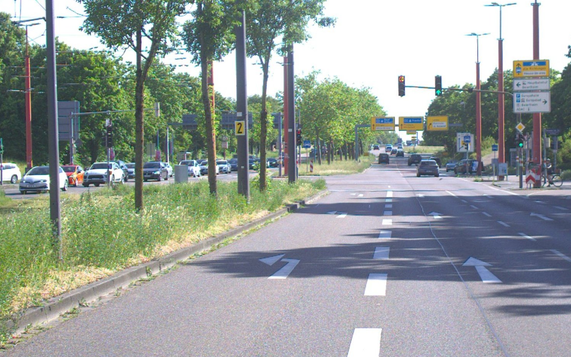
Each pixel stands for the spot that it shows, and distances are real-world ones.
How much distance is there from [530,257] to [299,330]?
32.9 ft

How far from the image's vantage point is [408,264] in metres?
19.4

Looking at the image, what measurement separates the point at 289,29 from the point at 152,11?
23.3 metres

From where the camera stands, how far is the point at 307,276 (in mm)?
17468

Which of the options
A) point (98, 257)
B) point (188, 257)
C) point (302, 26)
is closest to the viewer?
point (98, 257)

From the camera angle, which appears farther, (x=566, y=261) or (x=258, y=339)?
(x=566, y=261)

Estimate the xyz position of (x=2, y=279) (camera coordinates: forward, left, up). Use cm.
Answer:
(1094, 234, -83)

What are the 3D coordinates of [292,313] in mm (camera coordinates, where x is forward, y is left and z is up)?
(13169, -68, -1345)

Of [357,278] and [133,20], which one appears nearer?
[357,278]

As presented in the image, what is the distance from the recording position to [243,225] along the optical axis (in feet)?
90.6

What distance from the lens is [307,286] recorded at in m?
16.0

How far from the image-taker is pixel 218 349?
10773mm

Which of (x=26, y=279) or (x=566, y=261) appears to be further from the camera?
(x=566, y=261)

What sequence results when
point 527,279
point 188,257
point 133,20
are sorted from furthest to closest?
point 133,20 > point 188,257 > point 527,279

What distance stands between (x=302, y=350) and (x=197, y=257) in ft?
32.2

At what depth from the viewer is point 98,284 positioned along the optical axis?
14598 millimetres

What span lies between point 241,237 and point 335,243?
6.88 feet

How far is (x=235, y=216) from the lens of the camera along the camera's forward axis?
29.1 meters

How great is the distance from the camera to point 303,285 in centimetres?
1634

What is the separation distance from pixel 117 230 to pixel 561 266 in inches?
258

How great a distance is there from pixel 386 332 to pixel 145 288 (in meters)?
4.55

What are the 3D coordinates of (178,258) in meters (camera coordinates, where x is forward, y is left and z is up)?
(19.08, 1.55, -1.15)

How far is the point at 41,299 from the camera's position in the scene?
12.3 meters
